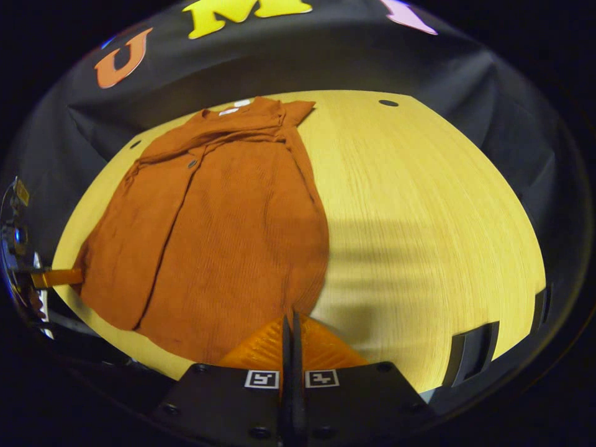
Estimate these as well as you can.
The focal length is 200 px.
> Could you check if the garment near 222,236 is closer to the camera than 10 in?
yes
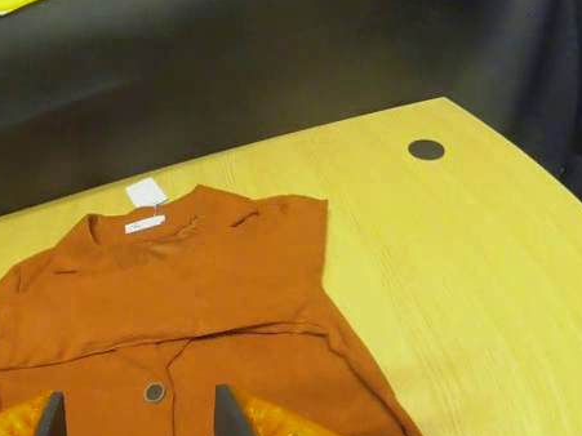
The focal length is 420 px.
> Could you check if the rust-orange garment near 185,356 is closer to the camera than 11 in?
no
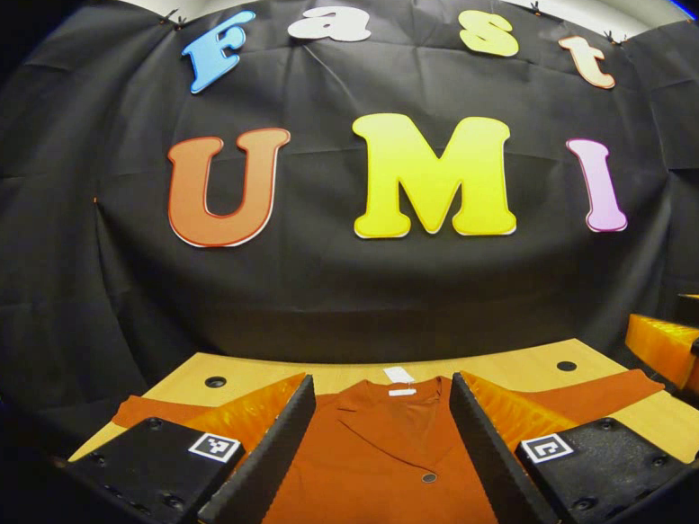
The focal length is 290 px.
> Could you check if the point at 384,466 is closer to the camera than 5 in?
no
